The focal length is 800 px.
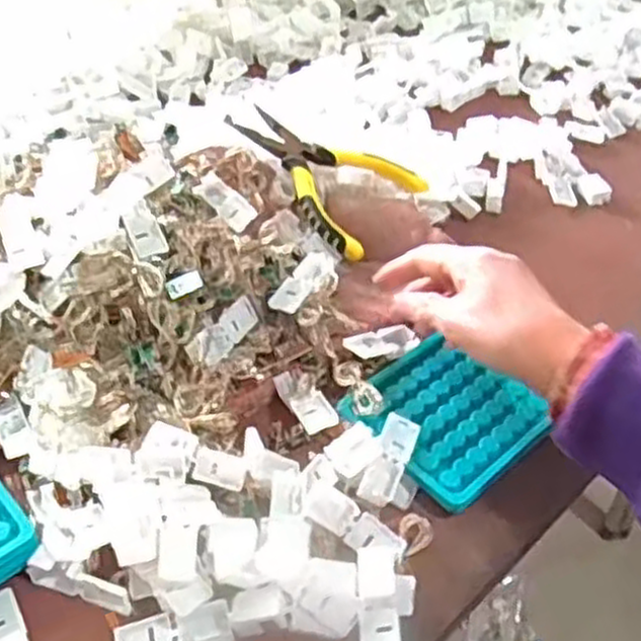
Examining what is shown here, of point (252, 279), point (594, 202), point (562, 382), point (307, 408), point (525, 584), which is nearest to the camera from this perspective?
point (562, 382)

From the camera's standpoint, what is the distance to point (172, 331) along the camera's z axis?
0.467 meters

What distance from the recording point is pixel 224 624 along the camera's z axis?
383mm

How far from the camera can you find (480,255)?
17.44 inches

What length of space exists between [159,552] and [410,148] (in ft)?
1.341

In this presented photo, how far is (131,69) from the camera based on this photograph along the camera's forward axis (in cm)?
76.3

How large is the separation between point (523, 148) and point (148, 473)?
44.8 cm

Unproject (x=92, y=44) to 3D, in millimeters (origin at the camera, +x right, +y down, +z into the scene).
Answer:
(-220, -267, 773)

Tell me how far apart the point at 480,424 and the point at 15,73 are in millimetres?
549

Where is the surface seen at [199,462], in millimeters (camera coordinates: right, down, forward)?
(-63, 74, 420)

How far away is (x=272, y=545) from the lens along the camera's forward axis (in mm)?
395

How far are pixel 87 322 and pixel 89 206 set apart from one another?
78 millimetres

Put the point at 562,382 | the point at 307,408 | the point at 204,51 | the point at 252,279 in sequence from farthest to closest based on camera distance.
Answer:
the point at 204,51, the point at 252,279, the point at 307,408, the point at 562,382

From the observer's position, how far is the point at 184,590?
37.8cm

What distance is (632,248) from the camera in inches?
24.31

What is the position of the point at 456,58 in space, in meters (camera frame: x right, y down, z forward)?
(0.135, -0.261, 0.802)

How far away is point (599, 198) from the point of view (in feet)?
2.130

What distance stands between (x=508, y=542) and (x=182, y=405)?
192mm

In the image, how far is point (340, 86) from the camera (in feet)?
2.450

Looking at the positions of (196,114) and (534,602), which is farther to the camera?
(534,602)

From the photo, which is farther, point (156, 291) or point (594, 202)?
point (594, 202)

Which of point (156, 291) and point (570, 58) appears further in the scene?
point (570, 58)

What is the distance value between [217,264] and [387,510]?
183 millimetres
